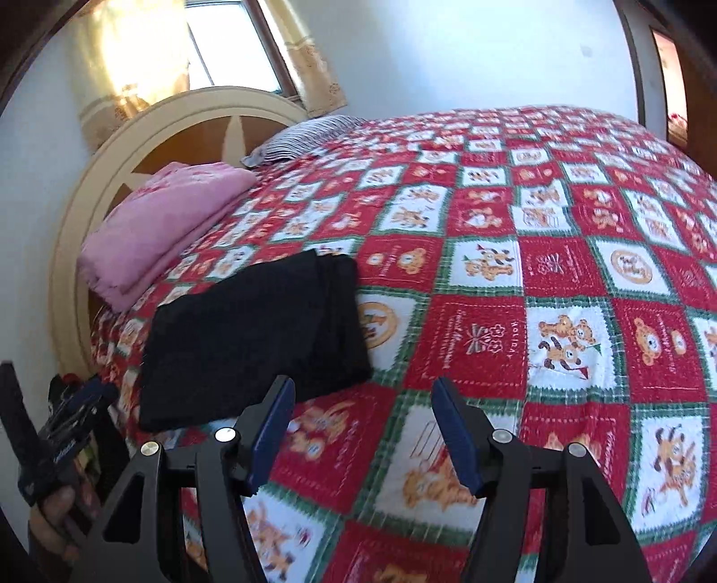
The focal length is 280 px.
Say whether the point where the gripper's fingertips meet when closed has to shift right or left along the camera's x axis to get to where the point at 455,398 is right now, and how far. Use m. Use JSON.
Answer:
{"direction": "right", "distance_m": 0.033}

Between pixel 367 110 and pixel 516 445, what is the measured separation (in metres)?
2.528

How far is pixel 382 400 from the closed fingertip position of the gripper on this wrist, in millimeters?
63

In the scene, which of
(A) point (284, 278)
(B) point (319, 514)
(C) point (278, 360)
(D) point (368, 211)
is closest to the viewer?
(B) point (319, 514)

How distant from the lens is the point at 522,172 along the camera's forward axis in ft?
1.211

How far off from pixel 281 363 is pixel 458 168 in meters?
0.448

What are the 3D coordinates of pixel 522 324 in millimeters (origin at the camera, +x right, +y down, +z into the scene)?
(126, 12, 190)

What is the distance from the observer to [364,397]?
0.621 ft

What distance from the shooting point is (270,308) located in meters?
0.232

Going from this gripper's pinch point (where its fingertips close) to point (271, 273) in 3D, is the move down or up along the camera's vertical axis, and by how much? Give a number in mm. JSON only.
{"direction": "up", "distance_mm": 70}

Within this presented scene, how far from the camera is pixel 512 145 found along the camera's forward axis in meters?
0.466

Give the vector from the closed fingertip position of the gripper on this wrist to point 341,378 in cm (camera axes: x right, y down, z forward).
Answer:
(-1.6, 1.2, 6.1)

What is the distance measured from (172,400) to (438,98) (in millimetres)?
2380

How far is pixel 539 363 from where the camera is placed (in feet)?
0.533

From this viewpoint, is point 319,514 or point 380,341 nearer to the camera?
point 319,514

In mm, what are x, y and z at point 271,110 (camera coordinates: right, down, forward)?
(-502, -1103, 1176)

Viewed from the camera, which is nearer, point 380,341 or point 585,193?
point 380,341

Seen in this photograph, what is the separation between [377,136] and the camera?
0.839 m

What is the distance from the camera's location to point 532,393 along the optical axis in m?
0.151

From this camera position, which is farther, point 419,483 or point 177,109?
point 177,109

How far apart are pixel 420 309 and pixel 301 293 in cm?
10.3

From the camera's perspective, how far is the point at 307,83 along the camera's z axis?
1.290 m

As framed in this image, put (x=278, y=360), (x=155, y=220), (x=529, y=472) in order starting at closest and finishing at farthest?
(x=529, y=472) → (x=278, y=360) → (x=155, y=220)

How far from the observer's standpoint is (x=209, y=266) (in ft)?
1.466

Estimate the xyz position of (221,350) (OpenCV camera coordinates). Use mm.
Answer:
(-132, 38, 233)

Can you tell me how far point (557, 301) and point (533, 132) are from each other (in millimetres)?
641

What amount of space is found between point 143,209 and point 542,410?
832 mm
